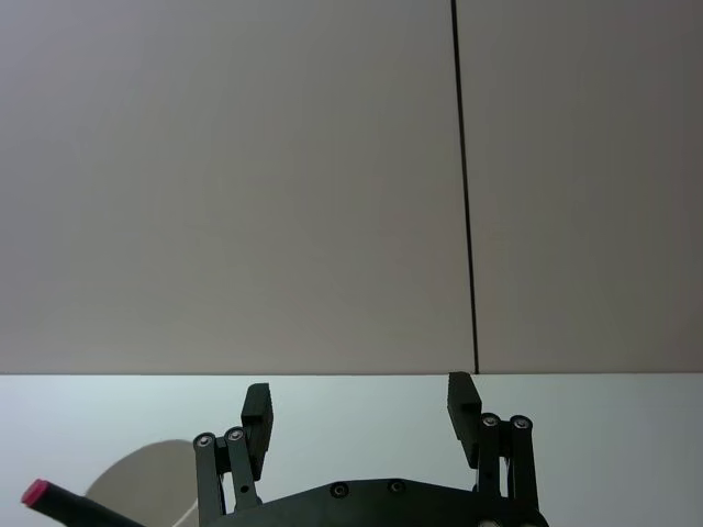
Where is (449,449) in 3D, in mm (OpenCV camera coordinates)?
(96, 179, 414)

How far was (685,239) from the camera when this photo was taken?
38.8 centimetres

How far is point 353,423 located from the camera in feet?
1.520

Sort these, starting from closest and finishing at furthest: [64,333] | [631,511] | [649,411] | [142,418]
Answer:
1. [631,511]
2. [649,411]
3. [142,418]
4. [64,333]

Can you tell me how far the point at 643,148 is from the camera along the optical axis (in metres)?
0.365

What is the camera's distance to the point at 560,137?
376 millimetres

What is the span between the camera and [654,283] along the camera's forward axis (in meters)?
0.411

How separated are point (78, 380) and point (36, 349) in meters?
0.088

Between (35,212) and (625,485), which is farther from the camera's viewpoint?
(35,212)

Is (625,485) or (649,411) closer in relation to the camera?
(625,485)

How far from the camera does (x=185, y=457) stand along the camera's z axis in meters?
0.315

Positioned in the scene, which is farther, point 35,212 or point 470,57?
point 35,212

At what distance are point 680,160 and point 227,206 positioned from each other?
0.430m

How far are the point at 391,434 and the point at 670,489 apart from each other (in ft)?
0.778

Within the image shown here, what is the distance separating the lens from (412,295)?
1.556 ft

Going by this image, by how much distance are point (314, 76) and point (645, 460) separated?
452 millimetres

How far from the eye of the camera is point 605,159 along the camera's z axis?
37.5 centimetres

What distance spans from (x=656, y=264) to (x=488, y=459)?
0.374 metres

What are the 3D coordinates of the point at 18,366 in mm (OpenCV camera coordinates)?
(-510, 157, 659)

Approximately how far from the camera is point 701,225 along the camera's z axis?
14.97 inches

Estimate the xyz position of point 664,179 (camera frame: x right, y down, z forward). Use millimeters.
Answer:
(272, -73, 371)

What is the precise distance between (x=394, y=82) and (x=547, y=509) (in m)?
0.383

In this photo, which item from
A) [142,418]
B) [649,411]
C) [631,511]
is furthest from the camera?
[142,418]
